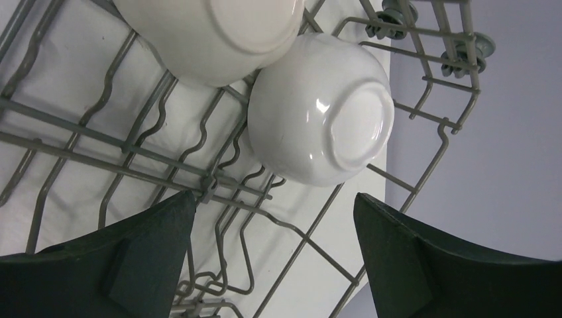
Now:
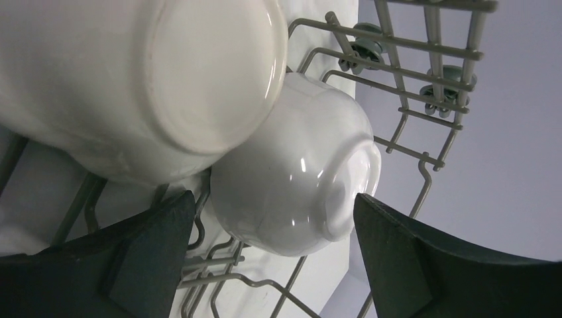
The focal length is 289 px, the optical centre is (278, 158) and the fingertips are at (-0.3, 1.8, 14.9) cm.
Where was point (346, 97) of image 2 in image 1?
[365, 50]
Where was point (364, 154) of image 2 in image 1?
[374, 95]
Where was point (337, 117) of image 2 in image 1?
[350, 62]
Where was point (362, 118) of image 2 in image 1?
[373, 66]
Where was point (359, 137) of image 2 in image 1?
[369, 79]
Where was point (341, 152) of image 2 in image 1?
[349, 89]
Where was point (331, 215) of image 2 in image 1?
[340, 147]
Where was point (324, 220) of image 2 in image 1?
[334, 151]
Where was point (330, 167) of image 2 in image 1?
[337, 101]
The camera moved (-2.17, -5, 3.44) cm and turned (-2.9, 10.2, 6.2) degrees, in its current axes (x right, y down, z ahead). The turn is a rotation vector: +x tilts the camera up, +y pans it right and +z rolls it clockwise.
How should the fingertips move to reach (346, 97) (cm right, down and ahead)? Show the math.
Match in image 1: (365, 50)
Lens distortion: small
With the camera's turn undone = (365, 50) rotated by (2.9, -10.2, -6.2) degrees = (300, 31)
Parallax in y = 31 − 97 = -66 px
Pixels from centre = 31 − 158 = -127 px
Depth = (focal length × move down − pixels from centre × move ahead) ÷ parallax = (289 × (-5) − (-127) × 3.44) ÷ (-66) = (-1445 − (-436.88)) ÷ (-66) = -1008.12 ÷ (-66) = 15.3 cm
Right of the camera = (x − centre x) × depth ÷ focal length = (346 − 278) × 15.3 ÷ 289 = 3.6 cm
Down from the camera = (y − centre y) × depth ÷ focal length = (97 − 158) × 15.3 ÷ 289 = -3.2 cm
Offset = (right, down, depth) − fingertips = (3.6, -3.2, 15.3) − (-0.3, 1.8, 14.9) = (3.9, -5.0, 0.4) cm
Between the fingers? no
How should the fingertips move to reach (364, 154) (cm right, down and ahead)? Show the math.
Match in image 1: (374, 95)
Lens distortion: small
With the camera's turn undone = (374, 95) rotated by (2.9, -10.2, -6.2) degrees = (313, 75)
Parallax in y = 75 − 154 = -79 px
Pixels from centre = 75 − 158 = -83 px
Depth = (focal length × move down − pixels from centre × move ahead) ÷ parallax = (289 × (-5) − (-83) × 3.44) ÷ (-79) = (-1445 − (-285.52)) ÷ (-79) = -1159.48 ÷ (-79) = 14.7 cm
Right of the camera = (x − centre x) × depth ÷ focal length = (364 − 278) × 14.7 ÷ 289 = 4.4 cm
Down from the camera = (y − centre y) × depth ÷ focal length = (154 − 158) × 14.7 ÷ 289 = -0.2 cm
Offset = (right, down, depth) − fingertips = (4.4, -0.2, 14.7) − (-0.3, 1.8, 14.9) = (4.7, -2.0, -0.2) cm
Between the fingers? maybe
